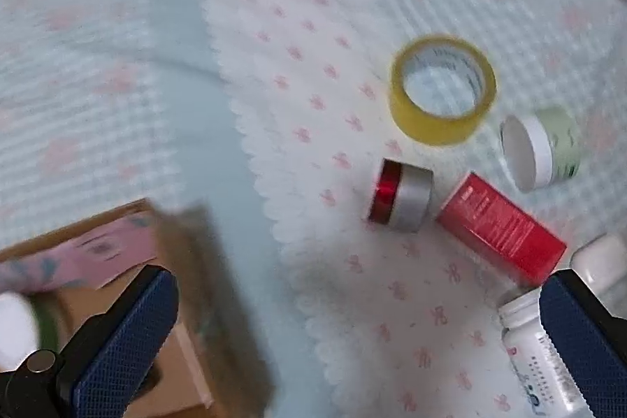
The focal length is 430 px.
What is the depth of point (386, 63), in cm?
42.7
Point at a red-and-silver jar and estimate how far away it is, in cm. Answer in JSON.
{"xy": [401, 195], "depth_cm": 32.2}
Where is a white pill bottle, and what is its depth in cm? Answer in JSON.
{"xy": [536, 361], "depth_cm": 28.2}
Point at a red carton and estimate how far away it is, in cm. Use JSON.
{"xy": [501, 226], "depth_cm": 32.2}
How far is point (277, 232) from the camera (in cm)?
35.7
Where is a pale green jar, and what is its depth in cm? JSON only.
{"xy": [544, 146], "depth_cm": 32.3}
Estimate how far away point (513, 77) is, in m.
0.420
